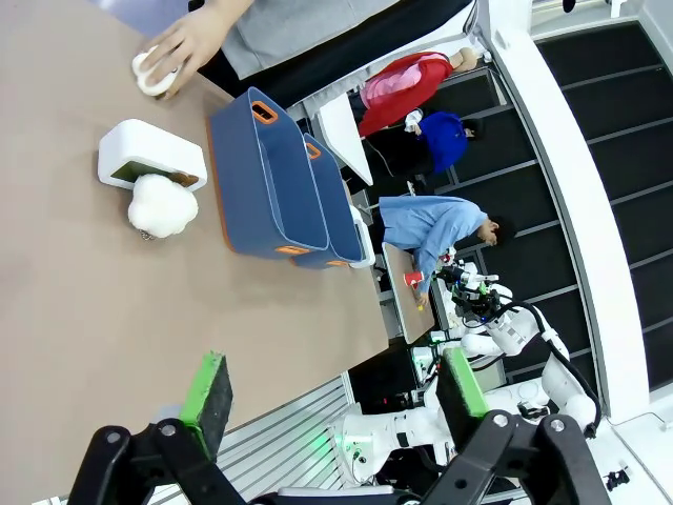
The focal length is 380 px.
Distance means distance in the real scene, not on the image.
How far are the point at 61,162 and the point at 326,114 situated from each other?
1221mm

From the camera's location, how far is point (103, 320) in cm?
32.9

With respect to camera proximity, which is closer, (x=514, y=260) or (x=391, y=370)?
(x=391, y=370)

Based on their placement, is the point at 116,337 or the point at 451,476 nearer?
the point at 451,476

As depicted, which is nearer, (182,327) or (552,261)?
(182,327)

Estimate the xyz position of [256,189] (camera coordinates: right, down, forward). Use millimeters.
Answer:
(-116, -99, 541)

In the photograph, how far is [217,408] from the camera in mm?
116

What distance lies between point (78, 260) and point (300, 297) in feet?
1.532

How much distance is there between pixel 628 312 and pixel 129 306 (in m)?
3.437

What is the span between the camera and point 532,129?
2.898 metres

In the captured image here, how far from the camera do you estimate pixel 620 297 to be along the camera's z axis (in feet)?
8.326

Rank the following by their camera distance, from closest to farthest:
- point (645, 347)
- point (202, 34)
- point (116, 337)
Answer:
point (116, 337), point (202, 34), point (645, 347)

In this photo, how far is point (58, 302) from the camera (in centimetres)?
28.4

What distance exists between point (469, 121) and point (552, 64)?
1.019 meters

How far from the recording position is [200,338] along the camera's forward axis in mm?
455

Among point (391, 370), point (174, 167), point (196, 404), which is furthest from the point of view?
point (391, 370)

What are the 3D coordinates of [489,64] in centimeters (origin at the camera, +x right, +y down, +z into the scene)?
(145.3, -183.3, 309.6)

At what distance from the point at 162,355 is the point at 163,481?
1.104 ft

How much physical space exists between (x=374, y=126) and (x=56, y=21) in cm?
224.6

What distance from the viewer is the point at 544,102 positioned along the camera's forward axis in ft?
9.207

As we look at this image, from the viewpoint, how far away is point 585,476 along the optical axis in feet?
0.219

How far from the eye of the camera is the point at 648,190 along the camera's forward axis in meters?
2.462

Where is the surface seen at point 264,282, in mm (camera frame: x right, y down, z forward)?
(-122, 41, 638)
